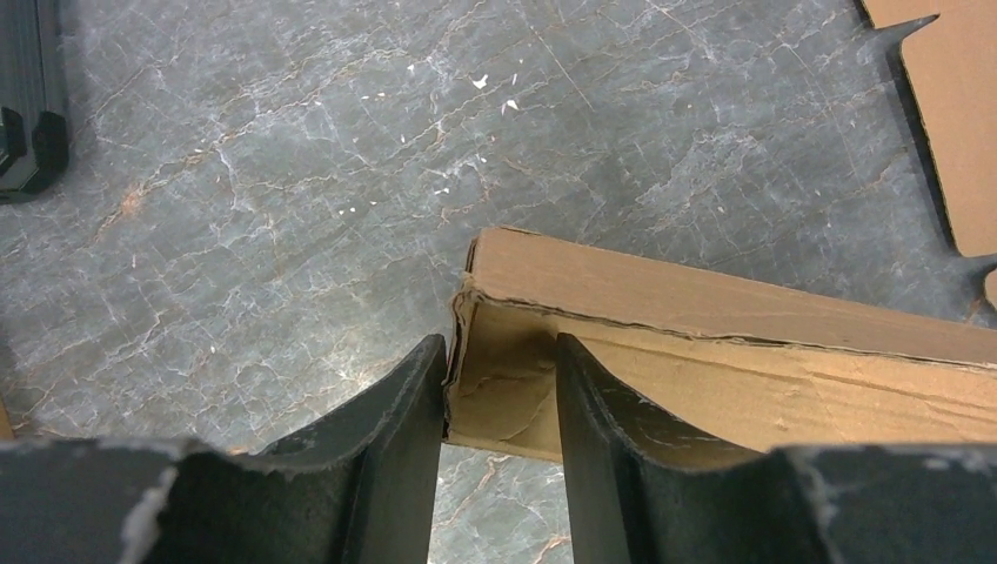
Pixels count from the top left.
sideways offset of the cardboard at 780,364 from fingertips: right 87mm
